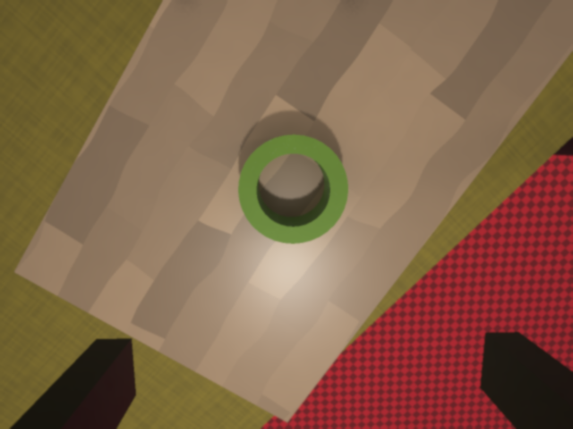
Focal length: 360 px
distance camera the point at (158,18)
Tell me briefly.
Close to 38 cm.
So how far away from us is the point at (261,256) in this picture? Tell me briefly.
Its depth is about 44 cm.
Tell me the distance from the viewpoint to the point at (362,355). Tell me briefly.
That's 140 cm.
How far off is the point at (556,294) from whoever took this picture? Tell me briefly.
137 cm, roughly.
